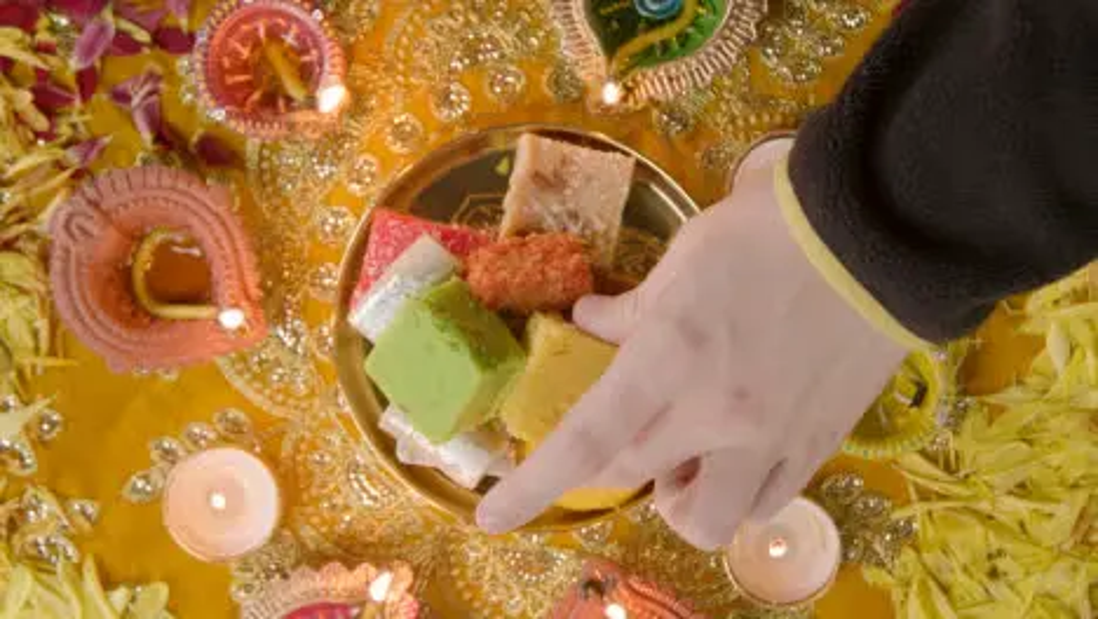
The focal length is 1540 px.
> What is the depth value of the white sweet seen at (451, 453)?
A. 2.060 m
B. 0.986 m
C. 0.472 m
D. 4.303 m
C
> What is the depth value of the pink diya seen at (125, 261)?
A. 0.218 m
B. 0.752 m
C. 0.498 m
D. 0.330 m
C
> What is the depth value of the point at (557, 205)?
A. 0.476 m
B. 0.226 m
A
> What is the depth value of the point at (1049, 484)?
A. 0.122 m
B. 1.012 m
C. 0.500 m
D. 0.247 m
C
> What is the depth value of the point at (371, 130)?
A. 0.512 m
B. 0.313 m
A
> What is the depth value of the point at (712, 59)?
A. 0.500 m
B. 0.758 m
A
